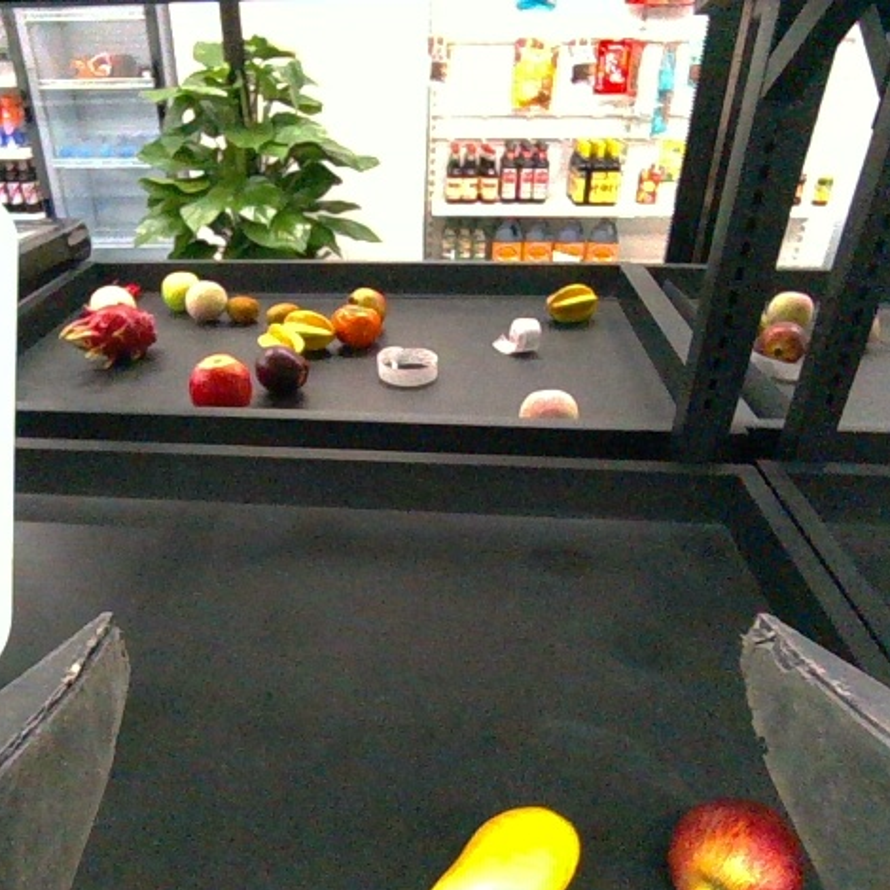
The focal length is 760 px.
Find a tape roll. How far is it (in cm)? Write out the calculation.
Location: (408, 366)
Opposite edges: (377, 368), (438, 368)
Size in pixels = 438 - 377 = 61 px
Actual size ~ 9.7 cm
Distance = focal length * actual size / size in pixels = 760 * 9.7 / 61 = 120.9 cm
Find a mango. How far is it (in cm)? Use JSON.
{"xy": [510, 862], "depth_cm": 47.8}
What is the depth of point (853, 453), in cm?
91.5
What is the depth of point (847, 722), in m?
0.080
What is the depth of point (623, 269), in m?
1.512
